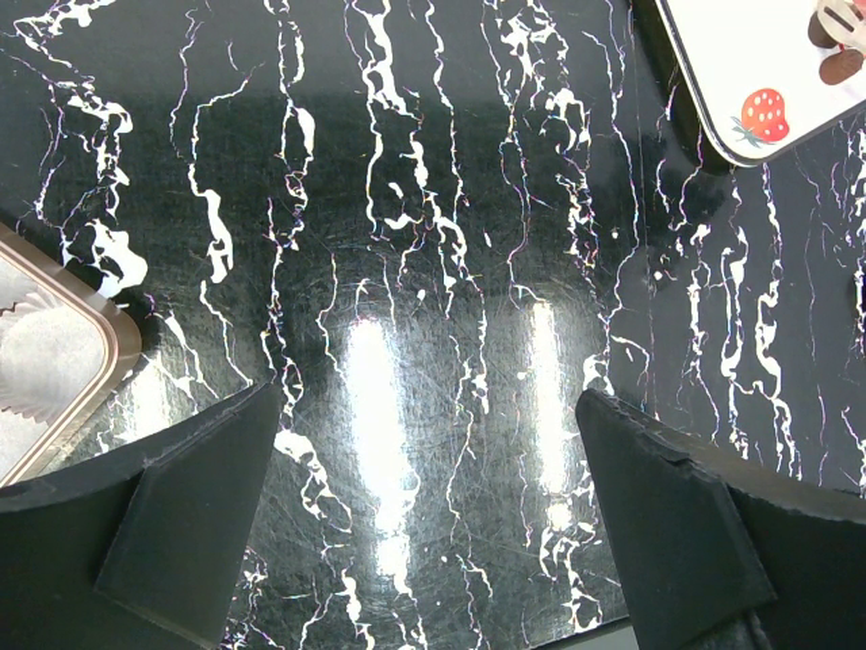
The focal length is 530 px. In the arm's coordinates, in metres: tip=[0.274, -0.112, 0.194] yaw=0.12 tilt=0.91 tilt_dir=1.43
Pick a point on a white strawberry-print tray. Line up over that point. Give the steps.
White strawberry-print tray: at (750, 61)
Spot straight below the gripper: (333, 361)
Error right in the image ≈ 0.326 m
Error up in the image ≈ 0.241 m
Image right, in the arm's axes = (cos(yaw), sin(yaw)) = (cos(0.12), sin(0.12)) = (0.993, 0.120)
Image up, in the arm's axes = (-sin(yaw), cos(yaw)) = (-0.120, 0.993)
Move = error right × image right + error up × image up = 0.326 × (0.993, 0.120) + 0.241 × (-0.120, 0.993) = (0.295, 0.278) m
Target = tip + move = (0.274, -0.112) + (0.295, 0.278) = (0.569, 0.166) m
Length of the move = √(0.295² + 0.278²) = 0.405 m
Lined up before moving (within 0.02 m)? 0.405 ≥ 0.02, so no
